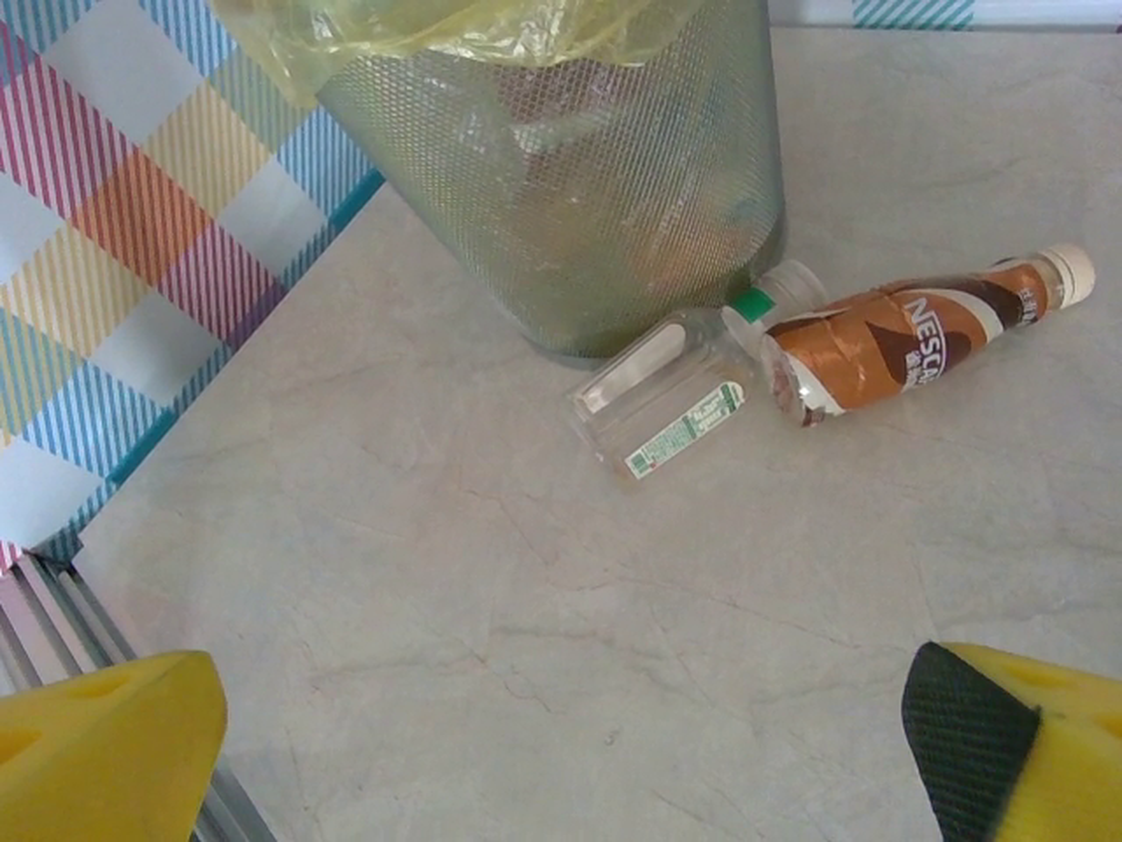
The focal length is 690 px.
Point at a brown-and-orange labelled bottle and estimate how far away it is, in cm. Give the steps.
Location: (838, 358)
Edge pixels: (915, 280), (948, 371)
Size in the image = √((948 − 915)² + (371 − 280)²) = 97 px
Real size ≈ 4.9 cm
Distance = focal length × real size ÷ size in the image = 690 × 4.9 ÷ 97 = 34.9 cm
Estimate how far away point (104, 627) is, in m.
0.55
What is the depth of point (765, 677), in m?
0.33
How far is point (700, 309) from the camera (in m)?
0.41
